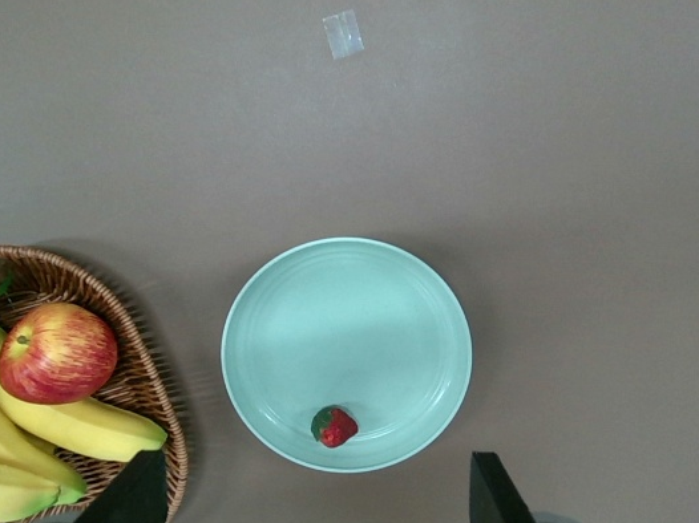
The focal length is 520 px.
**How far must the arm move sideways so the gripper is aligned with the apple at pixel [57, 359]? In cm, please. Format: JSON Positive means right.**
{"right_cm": -19.3}

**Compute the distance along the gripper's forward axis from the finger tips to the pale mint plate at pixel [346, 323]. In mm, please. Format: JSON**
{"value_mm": 258}

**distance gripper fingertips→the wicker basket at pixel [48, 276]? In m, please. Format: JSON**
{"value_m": 0.328}

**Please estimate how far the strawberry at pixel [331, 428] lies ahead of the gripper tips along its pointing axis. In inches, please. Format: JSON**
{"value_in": 9.5}

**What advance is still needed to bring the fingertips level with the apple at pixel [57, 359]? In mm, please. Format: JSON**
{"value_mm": 187}

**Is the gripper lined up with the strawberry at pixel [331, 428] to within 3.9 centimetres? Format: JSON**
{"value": false}

